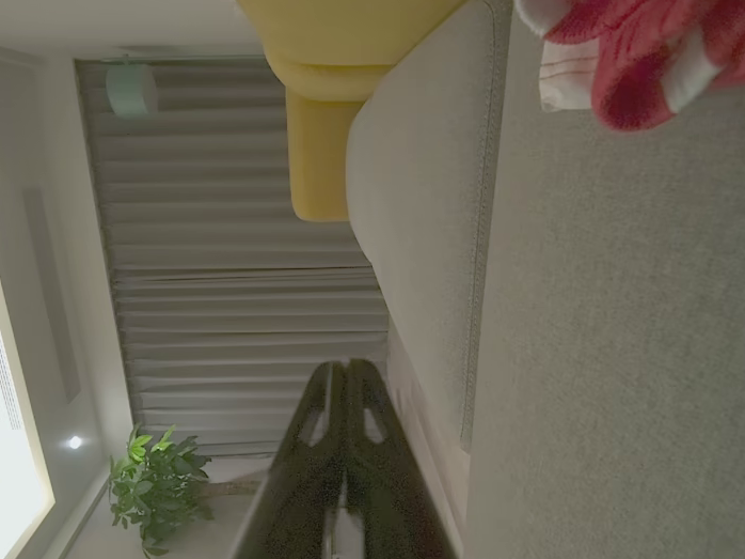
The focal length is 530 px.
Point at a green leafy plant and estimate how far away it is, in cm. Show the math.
Pixel: (156, 476)
Edges: (114, 520), (200, 454)
Size in pixels = √((200 - 114)² + (520 - 454)²) = 108 px
Real size ≈ 70.3 cm
Distance from the camera = focal length · real size / size in pixels = 530 · 70.3 / 108 = 345.0 cm
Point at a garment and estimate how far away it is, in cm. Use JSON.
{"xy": [678, 0], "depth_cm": 10.4}
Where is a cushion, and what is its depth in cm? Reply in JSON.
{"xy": [427, 125], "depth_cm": 66.9}
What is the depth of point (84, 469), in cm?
402.0
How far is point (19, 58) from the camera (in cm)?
299.3
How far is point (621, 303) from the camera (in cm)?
20.4
